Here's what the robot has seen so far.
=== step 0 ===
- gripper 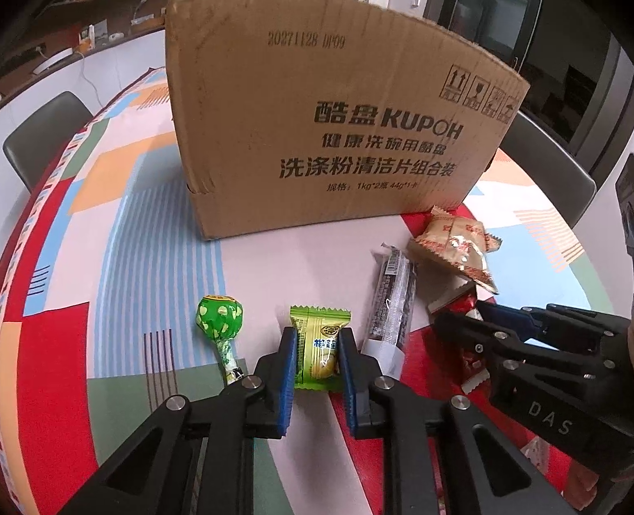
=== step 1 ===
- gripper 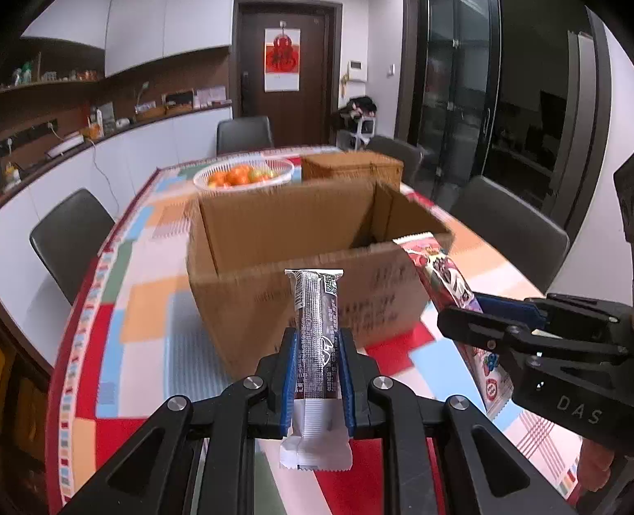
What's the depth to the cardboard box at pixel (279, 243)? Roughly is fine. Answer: 0.32 m from the camera.
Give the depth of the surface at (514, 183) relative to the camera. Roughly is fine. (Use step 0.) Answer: Looks like 0.32 m.
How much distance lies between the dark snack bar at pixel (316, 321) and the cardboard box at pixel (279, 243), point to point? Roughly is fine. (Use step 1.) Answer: Somewhere around 0.21 m.
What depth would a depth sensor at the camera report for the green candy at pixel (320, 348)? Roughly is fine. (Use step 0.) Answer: About 0.11 m.
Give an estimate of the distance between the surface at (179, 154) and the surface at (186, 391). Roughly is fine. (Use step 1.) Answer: It comes to 1.90 m.
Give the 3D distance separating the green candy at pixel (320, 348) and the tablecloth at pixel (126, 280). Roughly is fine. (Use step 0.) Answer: Roughly 0.14 m.
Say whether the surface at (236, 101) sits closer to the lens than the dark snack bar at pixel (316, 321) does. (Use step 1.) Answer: No.
